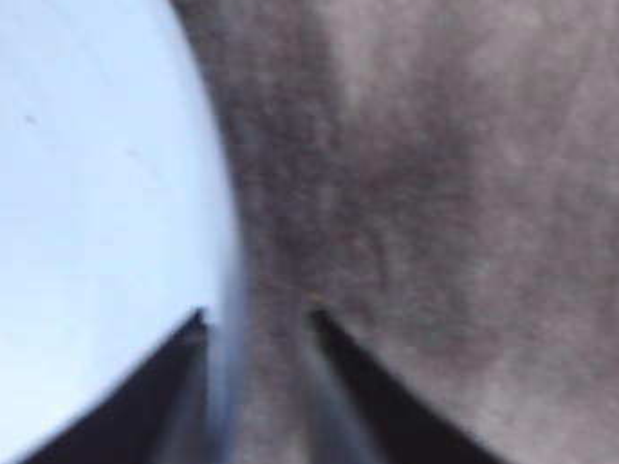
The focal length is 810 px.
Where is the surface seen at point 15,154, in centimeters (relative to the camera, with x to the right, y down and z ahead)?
(-5.5, -1.4, 14.9)

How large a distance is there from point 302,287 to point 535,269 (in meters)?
0.039

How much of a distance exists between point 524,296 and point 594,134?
27 millimetres

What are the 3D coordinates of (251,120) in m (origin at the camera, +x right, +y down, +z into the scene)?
(-0.010, -0.020, 0.144)

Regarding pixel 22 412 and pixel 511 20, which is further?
pixel 22 412

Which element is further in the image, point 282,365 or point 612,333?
point 282,365

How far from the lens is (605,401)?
130 millimetres

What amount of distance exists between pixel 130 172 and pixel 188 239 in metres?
0.016

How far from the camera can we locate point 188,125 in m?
0.141

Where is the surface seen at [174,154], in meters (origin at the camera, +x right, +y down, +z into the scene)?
(-0.024, -0.014, 0.141)

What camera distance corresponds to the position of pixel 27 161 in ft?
0.487

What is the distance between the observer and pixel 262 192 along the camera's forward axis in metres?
0.145

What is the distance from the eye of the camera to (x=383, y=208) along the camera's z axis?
0.452ft

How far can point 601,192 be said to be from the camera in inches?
4.95

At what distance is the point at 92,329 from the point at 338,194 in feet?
0.171

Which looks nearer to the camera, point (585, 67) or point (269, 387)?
point (585, 67)

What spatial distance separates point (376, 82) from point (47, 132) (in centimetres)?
6.1

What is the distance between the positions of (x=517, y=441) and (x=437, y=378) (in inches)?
0.60

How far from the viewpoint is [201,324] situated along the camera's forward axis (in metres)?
0.121

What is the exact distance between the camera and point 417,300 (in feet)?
0.453

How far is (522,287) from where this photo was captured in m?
0.132
